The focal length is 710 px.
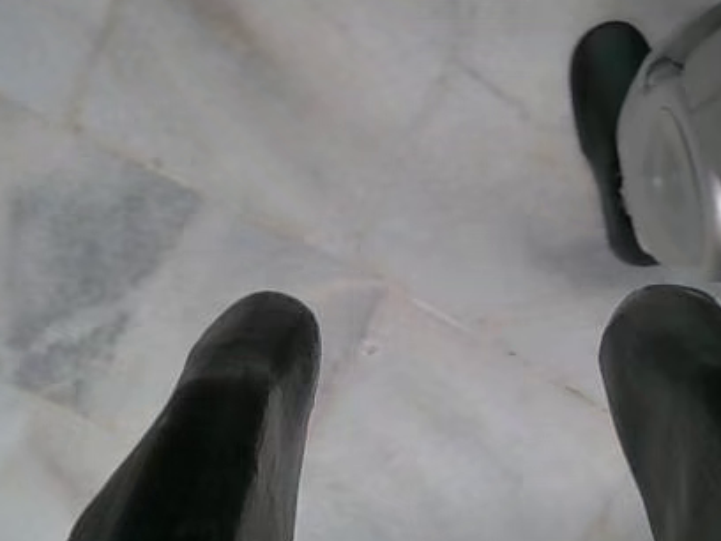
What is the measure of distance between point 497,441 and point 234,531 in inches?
23.47

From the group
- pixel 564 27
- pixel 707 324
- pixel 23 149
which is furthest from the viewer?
pixel 23 149

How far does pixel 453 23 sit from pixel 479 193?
0.133m

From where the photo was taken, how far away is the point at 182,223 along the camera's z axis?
62.1 cm

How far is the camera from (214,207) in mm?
615

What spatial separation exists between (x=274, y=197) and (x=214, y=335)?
1.716 ft

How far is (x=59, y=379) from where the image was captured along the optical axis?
681 mm

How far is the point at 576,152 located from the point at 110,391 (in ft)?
1.519

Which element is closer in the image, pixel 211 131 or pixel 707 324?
pixel 707 324

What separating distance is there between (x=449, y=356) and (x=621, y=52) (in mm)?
281

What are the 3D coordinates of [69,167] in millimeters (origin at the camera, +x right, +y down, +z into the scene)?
(-246, -87, 629)

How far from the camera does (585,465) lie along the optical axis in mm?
615

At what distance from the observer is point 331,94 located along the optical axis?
22.97 inches

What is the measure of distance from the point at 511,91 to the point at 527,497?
0.354 m

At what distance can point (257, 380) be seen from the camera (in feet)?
0.243

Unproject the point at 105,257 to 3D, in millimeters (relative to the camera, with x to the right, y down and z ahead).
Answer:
(-221, -11, 641)

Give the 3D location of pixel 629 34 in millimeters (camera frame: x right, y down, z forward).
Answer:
(212, -185, 555)

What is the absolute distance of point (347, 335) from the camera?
630mm

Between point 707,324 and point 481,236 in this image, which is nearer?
point 707,324

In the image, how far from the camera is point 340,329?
63.0 centimetres

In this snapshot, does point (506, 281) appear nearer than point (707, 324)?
No

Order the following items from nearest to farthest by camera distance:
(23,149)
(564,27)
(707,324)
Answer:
(707,324) → (564,27) → (23,149)

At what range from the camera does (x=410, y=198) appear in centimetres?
59.1
